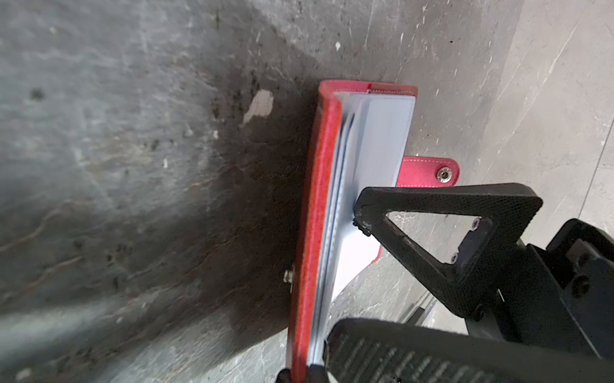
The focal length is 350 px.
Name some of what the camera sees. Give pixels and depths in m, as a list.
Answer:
- grey floor (18, 167): 0.057 m

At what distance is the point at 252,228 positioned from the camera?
0.116m

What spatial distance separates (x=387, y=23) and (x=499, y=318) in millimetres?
133

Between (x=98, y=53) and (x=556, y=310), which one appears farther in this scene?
(x=556, y=310)

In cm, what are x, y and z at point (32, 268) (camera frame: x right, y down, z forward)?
(-5.0, 1.3, 6.3)

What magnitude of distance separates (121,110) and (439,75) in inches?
9.69

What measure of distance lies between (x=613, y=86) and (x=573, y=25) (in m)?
0.117

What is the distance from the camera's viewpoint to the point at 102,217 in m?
0.072

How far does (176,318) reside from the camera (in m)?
0.097

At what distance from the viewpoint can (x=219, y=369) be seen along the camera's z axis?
4.84 inches

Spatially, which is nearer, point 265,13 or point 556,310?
point 265,13

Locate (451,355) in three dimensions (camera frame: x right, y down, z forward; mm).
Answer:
(33, 35, 80)

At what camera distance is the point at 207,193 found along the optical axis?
9.4cm

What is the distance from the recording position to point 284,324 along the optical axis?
0.513ft

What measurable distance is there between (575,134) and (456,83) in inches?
17.27

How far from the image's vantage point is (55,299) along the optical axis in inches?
2.67

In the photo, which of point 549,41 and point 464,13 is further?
point 549,41

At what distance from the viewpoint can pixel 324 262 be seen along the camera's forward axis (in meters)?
0.121
